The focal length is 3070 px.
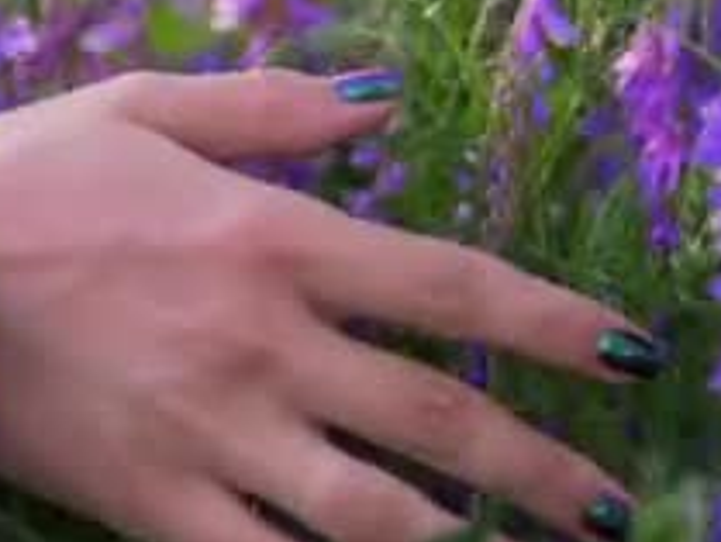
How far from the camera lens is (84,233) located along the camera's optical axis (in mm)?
937

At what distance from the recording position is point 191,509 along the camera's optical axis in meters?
0.93

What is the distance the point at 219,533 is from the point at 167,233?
9cm

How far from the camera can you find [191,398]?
3.03 feet

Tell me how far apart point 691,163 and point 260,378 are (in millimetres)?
146

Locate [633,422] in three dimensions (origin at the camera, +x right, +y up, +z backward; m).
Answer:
(0.09, -0.05, -0.97)

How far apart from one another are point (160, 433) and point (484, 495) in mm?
105

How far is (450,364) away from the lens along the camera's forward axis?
101cm

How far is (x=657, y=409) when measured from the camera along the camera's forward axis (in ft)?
3.10

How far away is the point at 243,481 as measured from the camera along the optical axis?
0.93m

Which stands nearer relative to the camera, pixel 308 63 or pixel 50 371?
pixel 50 371

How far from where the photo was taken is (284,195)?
0.94 m

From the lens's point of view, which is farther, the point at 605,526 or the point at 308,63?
the point at 308,63

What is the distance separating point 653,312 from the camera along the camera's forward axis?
957 mm

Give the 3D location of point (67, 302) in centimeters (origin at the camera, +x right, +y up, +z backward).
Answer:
(-9, -1, -93)

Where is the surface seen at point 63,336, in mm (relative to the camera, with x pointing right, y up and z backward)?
(-90, -20, -932)

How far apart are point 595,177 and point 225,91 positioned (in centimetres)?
14

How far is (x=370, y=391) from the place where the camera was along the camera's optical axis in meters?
0.92

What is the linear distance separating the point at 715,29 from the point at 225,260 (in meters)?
0.32

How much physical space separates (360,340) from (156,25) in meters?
0.30
